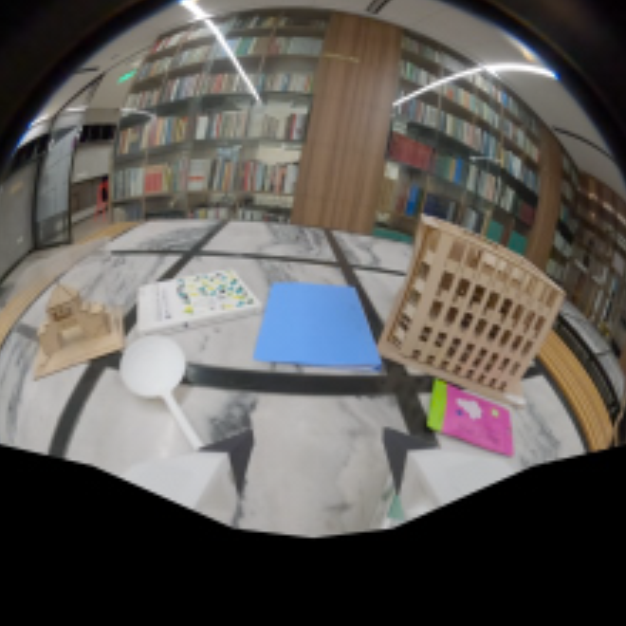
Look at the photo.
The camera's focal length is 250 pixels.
* **3D distance between point column 240, row 223 and point column 129, row 342:** 109.7 centimeters.
* **camera depth of point column 240, row 223:** 132.8 centimeters.
* **range point column 226, row 320 to point column 138, row 328:** 20.5 centimeters.
* **spatial distance point column 325, row 507 to point column 294, row 189:** 212.0 centimeters.
* **point column 334, row 428 z distance from camera:** 33.4 centimeters.
* **lens-to-point column 138, row 328 distance:** 43.7 centimeters.
